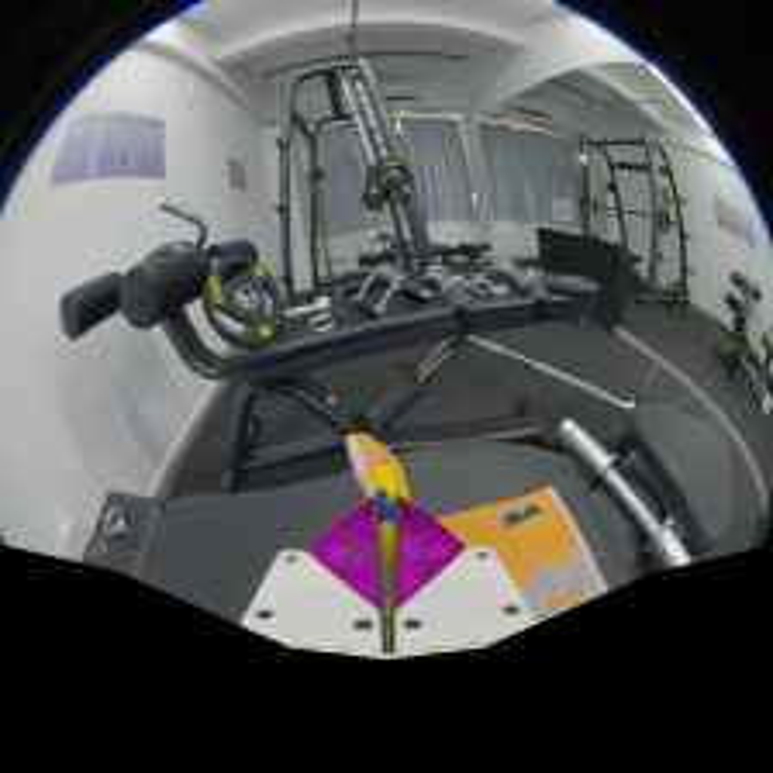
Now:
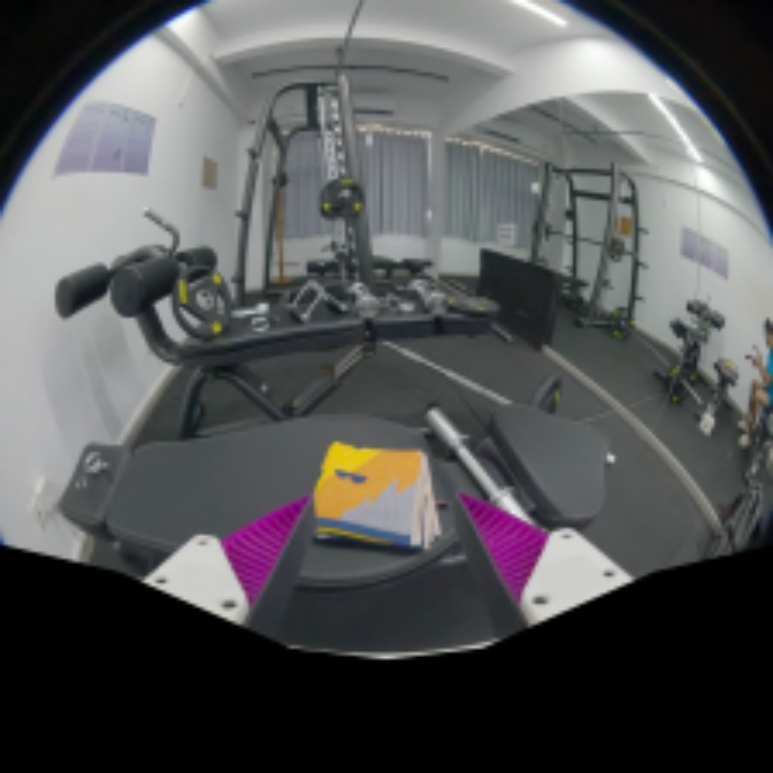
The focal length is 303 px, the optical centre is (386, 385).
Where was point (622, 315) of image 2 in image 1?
[679, 290]
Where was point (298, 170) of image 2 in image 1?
[331, 165]
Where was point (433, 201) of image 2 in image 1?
[475, 184]
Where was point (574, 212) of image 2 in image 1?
[615, 184]
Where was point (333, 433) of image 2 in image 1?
[457, 474]
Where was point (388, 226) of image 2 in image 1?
[434, 212]
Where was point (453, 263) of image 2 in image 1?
[507, 246]
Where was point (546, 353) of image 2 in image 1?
[618, 334]
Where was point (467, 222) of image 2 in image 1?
[513, 203]
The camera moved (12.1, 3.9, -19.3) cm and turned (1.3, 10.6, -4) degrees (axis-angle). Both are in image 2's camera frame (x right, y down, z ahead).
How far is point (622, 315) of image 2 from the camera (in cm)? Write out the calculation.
Same point in image 1: (679, 290)
Lens distortion: too large to triangulate
Depth by eye: about 299.1 cm
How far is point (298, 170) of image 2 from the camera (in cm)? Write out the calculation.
Same point in image 1: (331, 165)
Lens distortion: too large to triangulate
Depth by eye: about 354.5 cm
